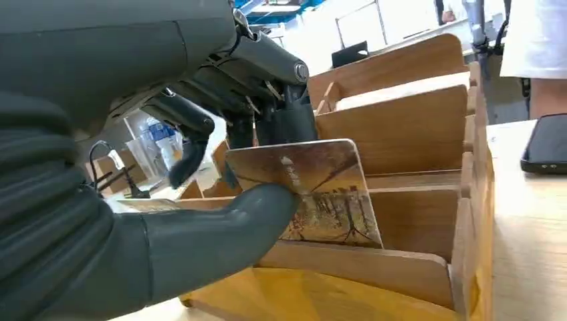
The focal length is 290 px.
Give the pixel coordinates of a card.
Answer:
(314, 190)

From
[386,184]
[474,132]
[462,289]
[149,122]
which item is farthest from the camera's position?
[149,122]

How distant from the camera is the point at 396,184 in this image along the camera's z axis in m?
0.20

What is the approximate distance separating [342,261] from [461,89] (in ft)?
0.41

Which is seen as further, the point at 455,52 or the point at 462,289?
the point at 455,52

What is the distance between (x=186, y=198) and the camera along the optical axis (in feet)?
0.79

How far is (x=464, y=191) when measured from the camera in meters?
0.12

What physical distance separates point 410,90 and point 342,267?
148 millimetres

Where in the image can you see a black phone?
(547, 143)

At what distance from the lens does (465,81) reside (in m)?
0.19

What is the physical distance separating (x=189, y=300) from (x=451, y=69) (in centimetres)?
25.8

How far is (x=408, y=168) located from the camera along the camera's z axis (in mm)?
199

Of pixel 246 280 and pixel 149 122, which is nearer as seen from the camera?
pixel 246 280

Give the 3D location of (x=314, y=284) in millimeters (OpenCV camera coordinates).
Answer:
(15, 57, 135)

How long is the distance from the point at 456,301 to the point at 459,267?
0.01 m

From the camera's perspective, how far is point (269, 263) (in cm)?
14.9

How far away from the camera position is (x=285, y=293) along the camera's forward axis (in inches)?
5.91

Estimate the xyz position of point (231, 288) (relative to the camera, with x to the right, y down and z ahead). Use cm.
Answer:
(-3.2, 7.8, 17.8)

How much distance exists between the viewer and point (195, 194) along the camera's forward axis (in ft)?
0.81
